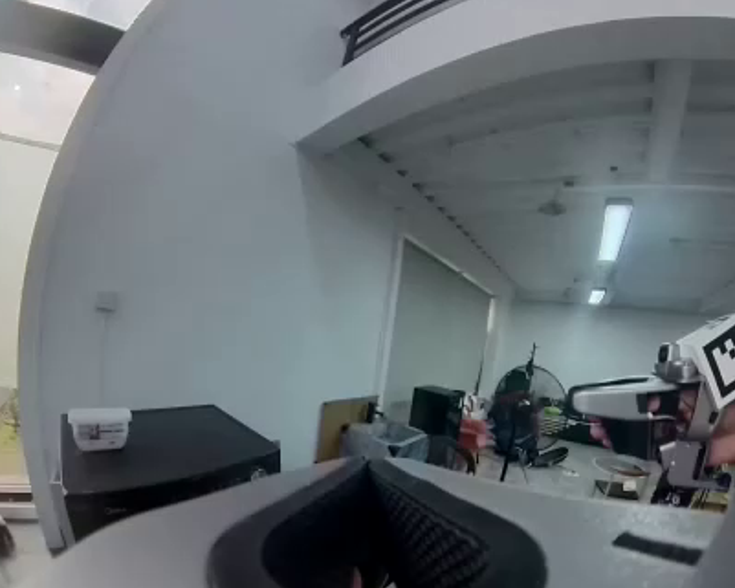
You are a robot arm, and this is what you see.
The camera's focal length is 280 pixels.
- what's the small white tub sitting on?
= it's on top of a black, boxy appliance against the wall.
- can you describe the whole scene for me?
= it's an indoor room with pale walls and a high ceiling with lit strip lights. on the left a white tub sits on a black boxy appliance, and further back there's a large round fan among some clutter. dark gripper fingers show at the bottom, and another gripper-like device with a black and white marker pokes in from the right.
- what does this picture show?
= a wide-angle view from a gripper of a cluttered, white-walled room with a black appliance on the left and a big fan in the back.
- Determine the distance from pixel (x=191, y=473) to pixel (x=312, y=213). In meters, please.
= 1.65
